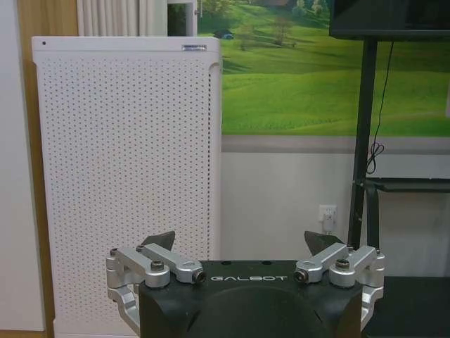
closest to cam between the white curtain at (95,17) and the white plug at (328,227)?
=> white curtain
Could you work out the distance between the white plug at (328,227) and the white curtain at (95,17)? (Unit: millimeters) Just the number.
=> 1408
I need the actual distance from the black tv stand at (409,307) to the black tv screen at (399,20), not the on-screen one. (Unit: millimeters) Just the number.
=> 1129
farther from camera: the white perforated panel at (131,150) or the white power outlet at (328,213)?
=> white power outlet
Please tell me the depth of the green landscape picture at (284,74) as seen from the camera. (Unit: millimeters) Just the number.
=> 1295
